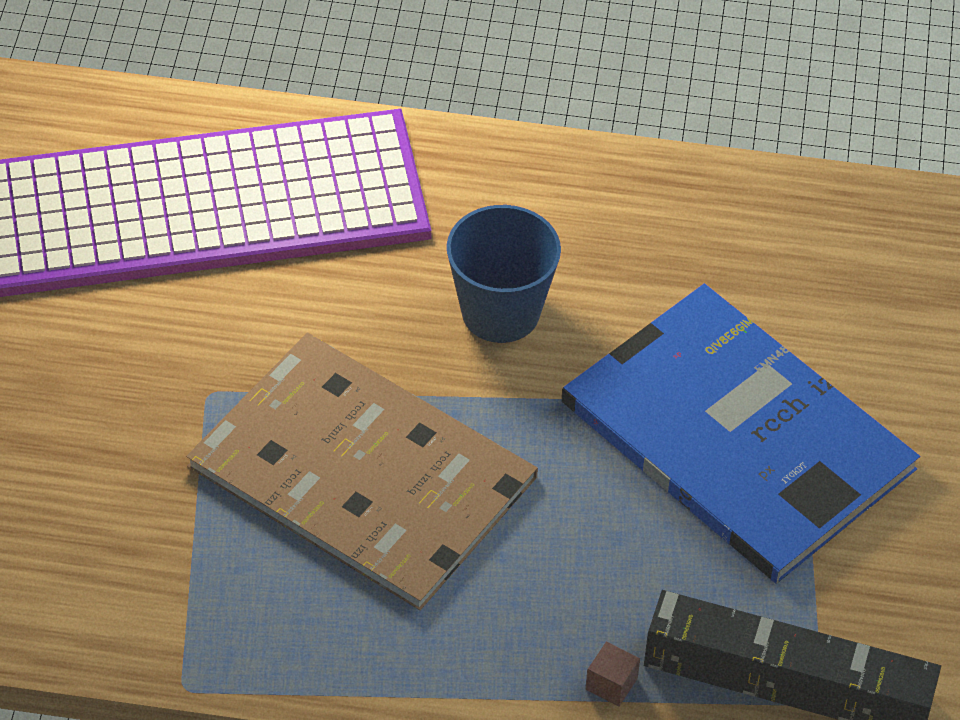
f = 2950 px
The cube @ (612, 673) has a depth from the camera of 2.0 m.
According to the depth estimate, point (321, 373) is 2.2 m from the camera.
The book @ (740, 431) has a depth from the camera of 2.1 m.
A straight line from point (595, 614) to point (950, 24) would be 1.4 m long.
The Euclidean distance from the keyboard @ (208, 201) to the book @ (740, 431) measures 0.5 m.
